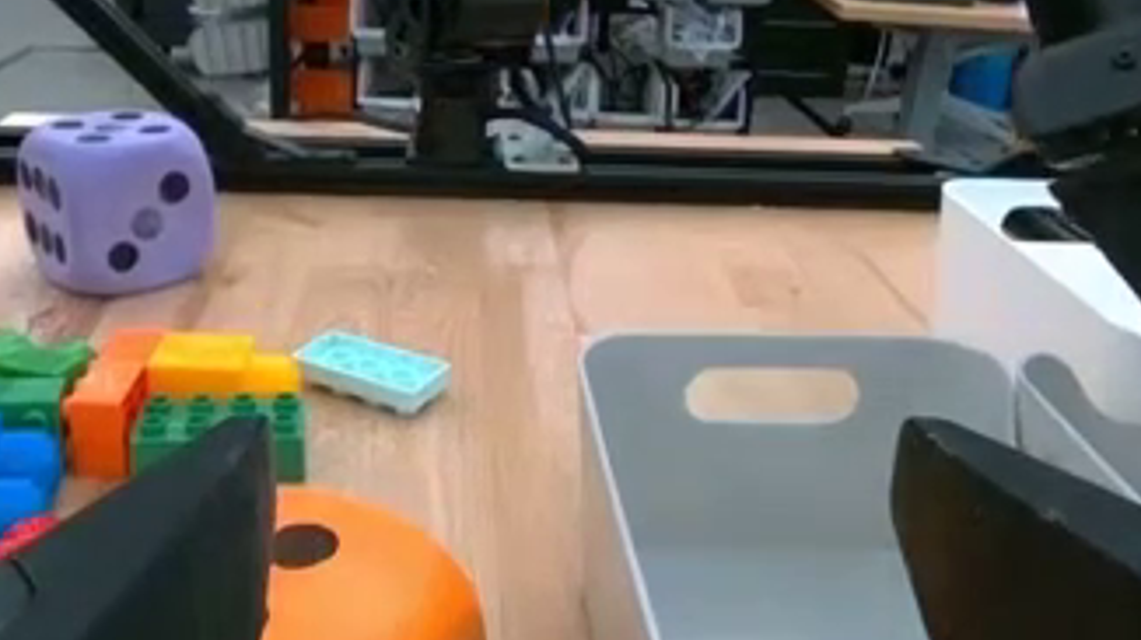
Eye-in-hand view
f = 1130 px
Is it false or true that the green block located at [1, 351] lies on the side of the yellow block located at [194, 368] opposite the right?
true
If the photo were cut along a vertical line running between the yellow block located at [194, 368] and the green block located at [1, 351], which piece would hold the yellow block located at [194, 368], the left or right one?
right
